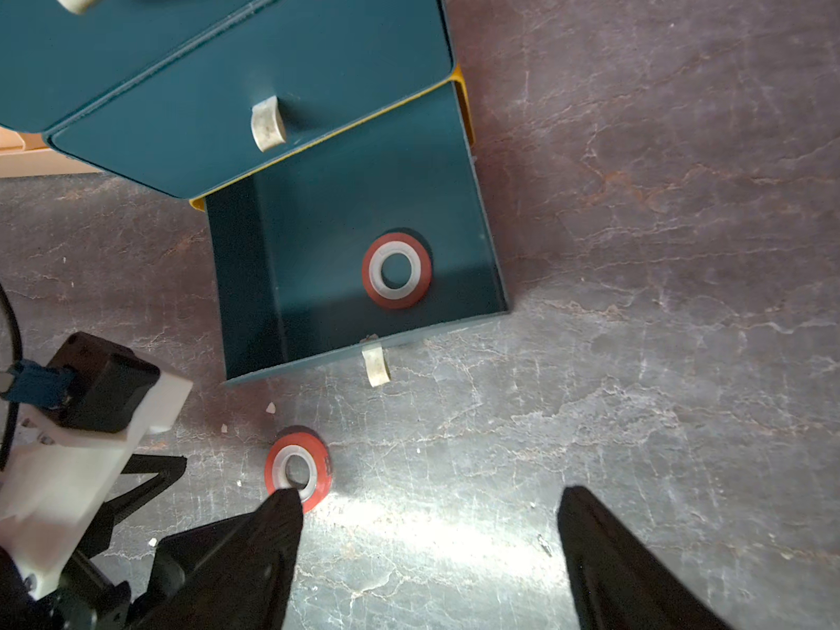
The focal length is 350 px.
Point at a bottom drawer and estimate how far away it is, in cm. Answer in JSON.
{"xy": [387, 178], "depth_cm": 27.3}
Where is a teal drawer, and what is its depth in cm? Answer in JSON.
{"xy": [342, 58], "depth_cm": 16.2}
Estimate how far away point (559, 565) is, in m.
0.22
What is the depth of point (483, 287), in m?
0.25
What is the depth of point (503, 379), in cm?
24.3
